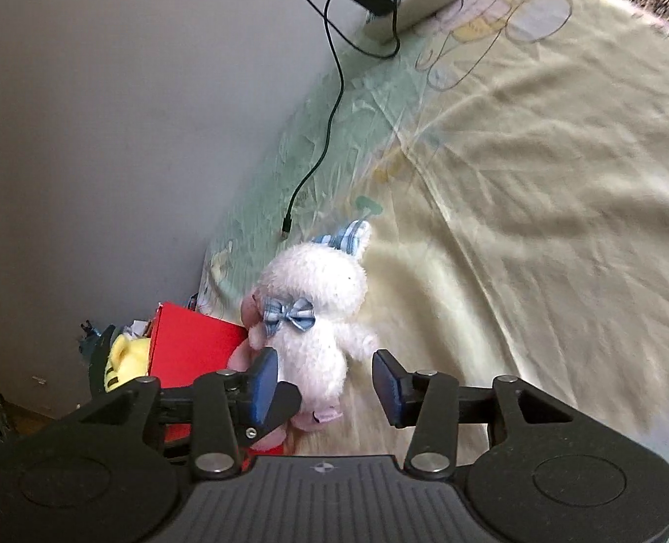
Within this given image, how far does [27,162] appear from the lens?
1.845 ft

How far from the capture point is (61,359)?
1219 millimetres

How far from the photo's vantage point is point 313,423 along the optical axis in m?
0.246

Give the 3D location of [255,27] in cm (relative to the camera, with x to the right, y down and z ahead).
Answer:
(-12.1, -37.9, 47.1)

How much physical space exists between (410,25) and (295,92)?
263mm

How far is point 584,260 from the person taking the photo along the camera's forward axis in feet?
0.485

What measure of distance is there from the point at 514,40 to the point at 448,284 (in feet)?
0.668

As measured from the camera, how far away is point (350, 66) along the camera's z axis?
0.467m

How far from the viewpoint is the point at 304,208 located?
43.6 centimetres

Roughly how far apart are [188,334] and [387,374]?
248mm

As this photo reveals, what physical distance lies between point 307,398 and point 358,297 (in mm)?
78

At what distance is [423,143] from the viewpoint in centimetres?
28.4

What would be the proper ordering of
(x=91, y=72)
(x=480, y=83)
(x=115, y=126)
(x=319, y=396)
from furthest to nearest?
(x=115, y=126), (x=91, y=72), (x=480, y=83), (x=319, y=396)

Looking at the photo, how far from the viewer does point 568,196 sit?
164mm

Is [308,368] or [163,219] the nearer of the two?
[308,368]

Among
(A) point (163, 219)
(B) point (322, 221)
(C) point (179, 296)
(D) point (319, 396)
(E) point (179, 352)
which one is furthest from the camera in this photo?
(C) point (179, 296)

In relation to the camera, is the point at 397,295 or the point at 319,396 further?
the point at 397,295

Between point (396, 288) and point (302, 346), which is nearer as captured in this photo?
point (302, 346)

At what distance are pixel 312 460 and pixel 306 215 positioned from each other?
38.0 cm

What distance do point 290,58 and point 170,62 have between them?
0.200m

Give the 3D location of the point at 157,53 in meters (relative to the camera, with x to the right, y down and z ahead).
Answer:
(-0.288, -0.357, 0.473)

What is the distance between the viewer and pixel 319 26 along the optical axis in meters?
0.482

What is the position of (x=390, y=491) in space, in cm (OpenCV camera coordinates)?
(0.9, 3.4, 5.0)
